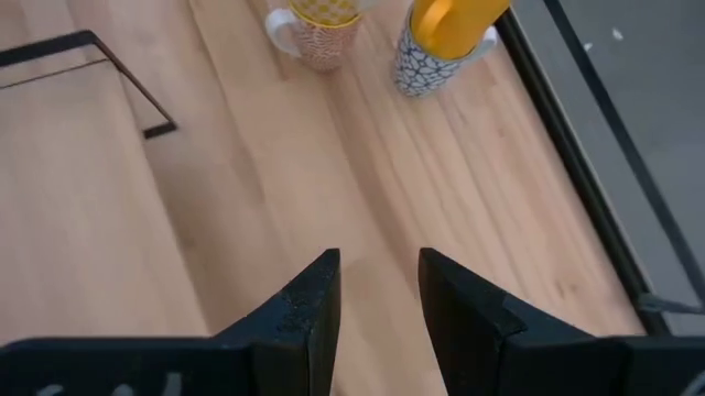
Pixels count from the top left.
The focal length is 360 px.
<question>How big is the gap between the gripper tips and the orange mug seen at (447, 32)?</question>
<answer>30.1 cm</answer>
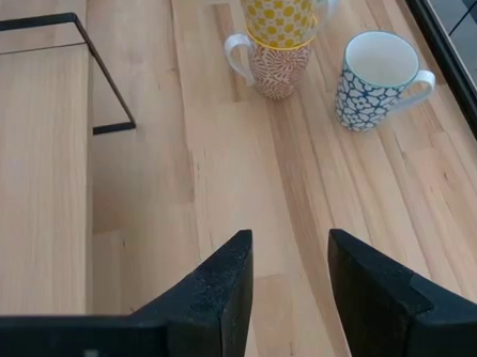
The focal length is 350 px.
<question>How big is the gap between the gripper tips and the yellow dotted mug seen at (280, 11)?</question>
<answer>31.4 cm</answer>
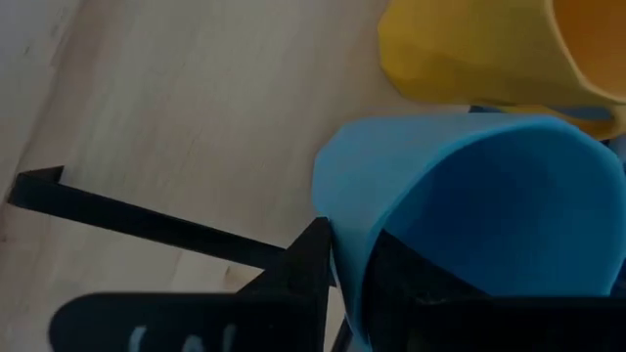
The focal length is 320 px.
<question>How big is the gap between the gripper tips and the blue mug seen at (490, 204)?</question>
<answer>7.0 cm</answer>
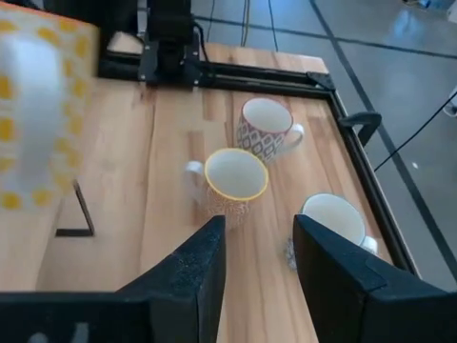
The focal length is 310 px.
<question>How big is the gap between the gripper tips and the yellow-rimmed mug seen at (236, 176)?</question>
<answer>32.5 cm</answer>
